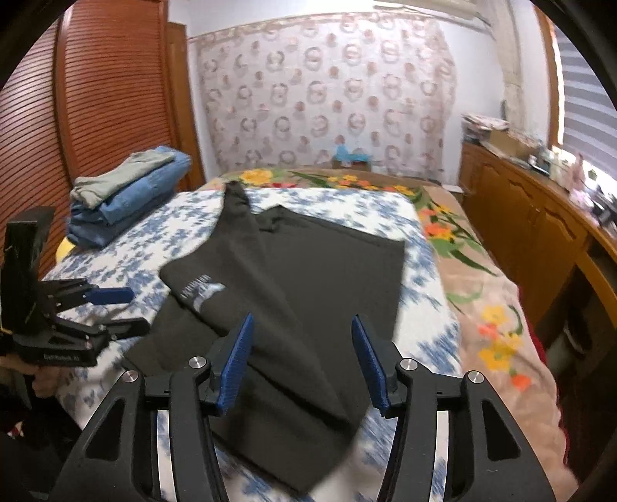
Q: What's the depth to the pants seen at (309, 278) (millimeters)? Digits only.
A: 232
Q: Estimate the depth separation of the point at (239, 127) relative to the point at (318, 234). Measure in millimeters. Digits only.
A: 1636
Q: Estimate how far from the lens the point at (216, 435) is. Measure in millimeters. Digits only.
A: 114
Q: Calculate the distance from the pants seen at (309, 278) to the point at (191, 101). Measure in millimeters. Digits only.
A: 2392
Q: The point at (159, 240) is less than 100 millimetres from camera, true? (Y/N)
A: N
Q: Which of the point at (455, 185) or the point at (164, 225) is the shorter distance from the camera?
A: point at (164, 225)
Q: Q: distance between the point at (159, 240) and the point at (216, 435) (millimeters)? Digits only.
A: 308
Q: What's the camera depth reading for the point at (191, 101) (millimeters)? Digits only.
A: 1744
